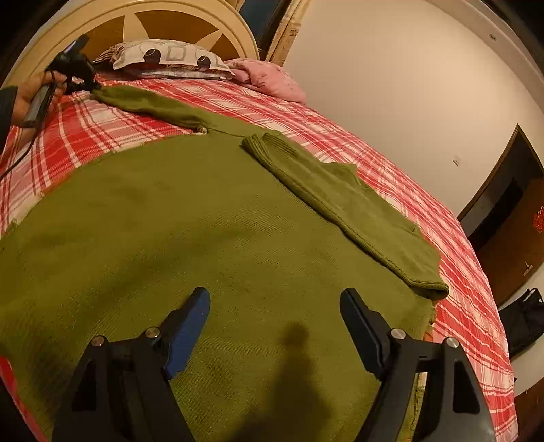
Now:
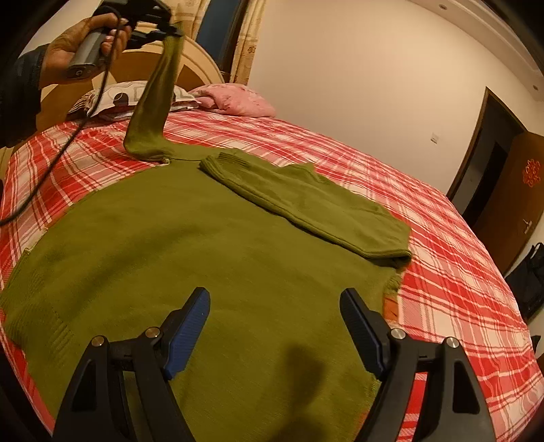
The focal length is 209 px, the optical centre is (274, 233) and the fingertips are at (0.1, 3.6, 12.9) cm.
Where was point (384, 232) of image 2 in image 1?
[422, 258]
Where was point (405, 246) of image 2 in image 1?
[438, 276]
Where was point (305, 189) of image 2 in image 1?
[352, 194]
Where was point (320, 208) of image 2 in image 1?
[368, 220]
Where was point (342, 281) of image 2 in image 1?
[388, 308]
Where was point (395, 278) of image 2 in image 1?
[433, 312]
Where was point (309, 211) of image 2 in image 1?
[358, 222]
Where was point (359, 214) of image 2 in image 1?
[401, 234]
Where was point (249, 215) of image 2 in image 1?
[299, 214]
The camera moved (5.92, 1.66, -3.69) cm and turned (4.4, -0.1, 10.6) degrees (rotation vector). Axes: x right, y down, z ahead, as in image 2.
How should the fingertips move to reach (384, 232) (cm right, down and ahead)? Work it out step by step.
Same point in image 1: (422, 258)
Lens distortion: too large to triangulate
Depth by eye ≈ 29.5 cm
Right of the camera ≈ 17.2 cm
Down from the camera ≈ -0.2 cm
Offset = (right, down, depth) - fingertips = (17.2, -0.2, 29.5) - (0.1, 3.6, 12.9) = (17.1, -3.8, 16.6) cm
Is that point where the fingertips would close? no
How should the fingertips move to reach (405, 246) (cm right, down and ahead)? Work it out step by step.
Same point in image 1: (438, 276)
Lens distortion: too large to triangulate
Depth by eye ≈ 26.8 cm
Right of the camera ≈ 19.7 cm
Down from the camera ≈ 1.9 cm
Offset = (right, down, depth) - fingertips = (19.7, 1.9, 26.8) - (0.1, 3.6, 12.9) = (19.6, -1.7, 13.9) cm
Is that point where the fingertips would close? no
